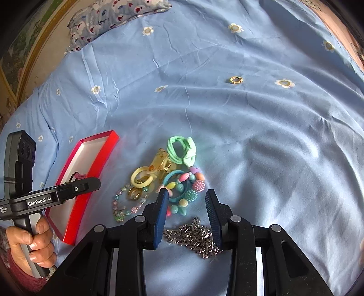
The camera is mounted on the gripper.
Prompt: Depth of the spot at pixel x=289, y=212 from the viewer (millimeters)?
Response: 92 mm

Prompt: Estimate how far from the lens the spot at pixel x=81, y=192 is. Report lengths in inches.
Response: 5.7 in

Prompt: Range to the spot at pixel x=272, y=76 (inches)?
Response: 9.3 in

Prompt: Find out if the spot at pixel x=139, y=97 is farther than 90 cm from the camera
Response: no

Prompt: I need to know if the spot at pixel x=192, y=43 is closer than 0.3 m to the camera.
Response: no

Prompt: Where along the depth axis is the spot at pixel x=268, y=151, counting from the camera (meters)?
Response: 0.139 m

